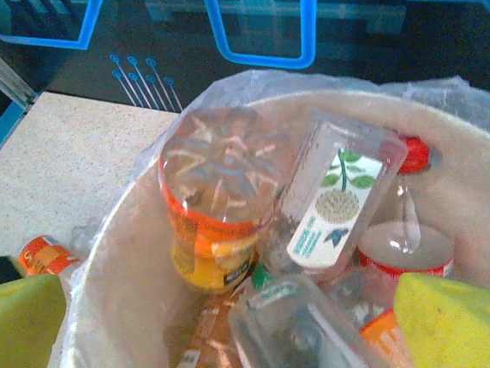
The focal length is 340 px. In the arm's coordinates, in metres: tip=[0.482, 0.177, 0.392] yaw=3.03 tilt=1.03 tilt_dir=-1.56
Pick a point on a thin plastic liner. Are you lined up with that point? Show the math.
Thin plastic liner: at (133, 311)
Spot straight below the gripper: (264, 330)
Offset right in the picture ≈ -0.089 m
Offset up in the picture ≈ 0.016 m
Picture right, in the arm's axes = (cos(yaw), sin(yaw)) = (cos(3.03), sin(3.03)) = (-0.994, 0.111)
Picture up, in the arm's axes = (-sin(yaw), cos(yaw)) = (-0.111, -0.994)
Move = offset right × picture right + offset up × picture up = -0.089 × (-0.994, 0.111) + 0.016 × (-0.111, -0.994) = (0.087, -0.026) m
Target = tip + move = (0.482, 0.177) + (0.087, -0.026) = (0.569, 0.151) m
Distance to move = √(0.087² + (-0.026)²) = 0.091 m
Lined up (within 0.02 m)? 0.091 ≥ 0.02, so no
